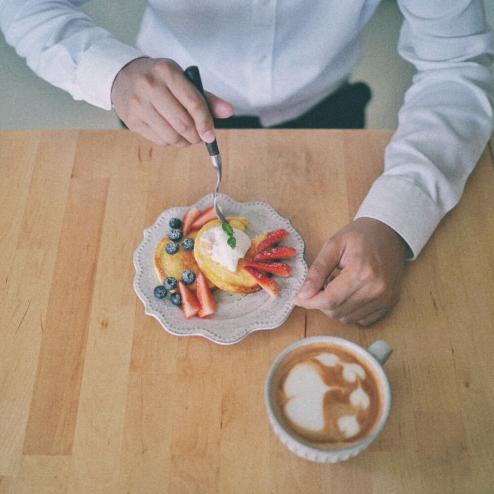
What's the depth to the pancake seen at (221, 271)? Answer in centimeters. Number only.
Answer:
74
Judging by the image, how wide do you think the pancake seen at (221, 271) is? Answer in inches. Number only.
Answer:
4
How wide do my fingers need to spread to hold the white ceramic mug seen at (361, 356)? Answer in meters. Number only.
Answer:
0.12
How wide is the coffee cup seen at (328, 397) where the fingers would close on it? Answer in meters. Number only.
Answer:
0.12
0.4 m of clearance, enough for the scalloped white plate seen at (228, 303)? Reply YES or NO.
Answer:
YES.
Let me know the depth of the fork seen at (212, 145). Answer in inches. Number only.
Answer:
29
